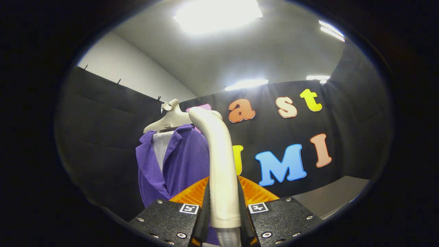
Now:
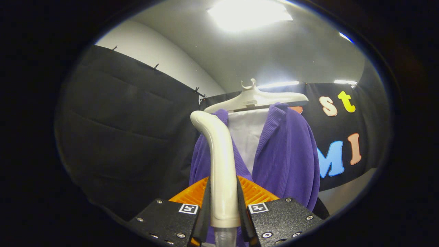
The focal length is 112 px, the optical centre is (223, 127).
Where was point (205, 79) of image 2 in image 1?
[171, 85]
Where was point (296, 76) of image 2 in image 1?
[265, 75]
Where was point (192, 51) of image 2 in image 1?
[160, 58]
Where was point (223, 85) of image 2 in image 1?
[191, 88]
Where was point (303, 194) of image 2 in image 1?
hidden
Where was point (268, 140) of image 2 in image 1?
[170, 158]
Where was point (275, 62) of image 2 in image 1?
[242, 63]
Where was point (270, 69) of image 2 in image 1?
[237, 70]
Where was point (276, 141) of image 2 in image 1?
[175, 159]
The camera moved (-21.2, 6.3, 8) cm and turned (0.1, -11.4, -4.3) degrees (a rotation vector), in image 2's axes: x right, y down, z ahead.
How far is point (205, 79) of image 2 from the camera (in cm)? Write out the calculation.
In image 1: (171, 85)
Lens distortion: too large to triangulate
Depth ≈ 240.0 cm
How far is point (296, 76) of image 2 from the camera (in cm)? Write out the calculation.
In image 1: (265, 75)
Lens distortion: too large to triangulate
Depth ≈ 219.9 cm
